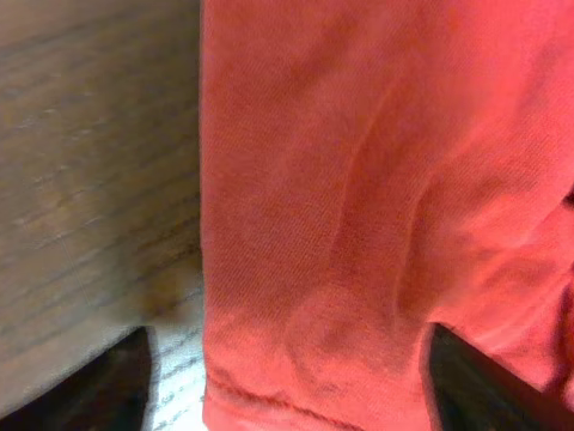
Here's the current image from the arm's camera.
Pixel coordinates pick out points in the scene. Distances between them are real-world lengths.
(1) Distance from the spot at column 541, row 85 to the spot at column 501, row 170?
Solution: 2.4 cm
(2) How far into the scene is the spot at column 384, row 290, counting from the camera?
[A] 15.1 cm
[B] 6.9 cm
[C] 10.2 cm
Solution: C
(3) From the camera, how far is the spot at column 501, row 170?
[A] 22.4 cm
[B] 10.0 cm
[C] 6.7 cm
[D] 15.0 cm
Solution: B
